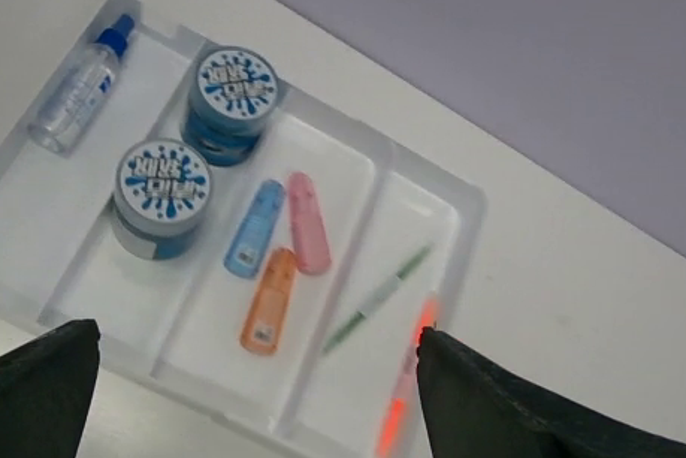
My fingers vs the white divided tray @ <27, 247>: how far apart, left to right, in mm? 172 left
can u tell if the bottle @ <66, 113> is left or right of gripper left
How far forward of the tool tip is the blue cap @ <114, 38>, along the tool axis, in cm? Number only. 34.5
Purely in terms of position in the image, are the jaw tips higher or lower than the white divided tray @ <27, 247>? lower
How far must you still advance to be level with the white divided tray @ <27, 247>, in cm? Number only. 19.1
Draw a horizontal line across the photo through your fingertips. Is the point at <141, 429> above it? no
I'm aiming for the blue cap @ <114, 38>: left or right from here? left
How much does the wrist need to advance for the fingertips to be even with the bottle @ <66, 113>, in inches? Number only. 10.8
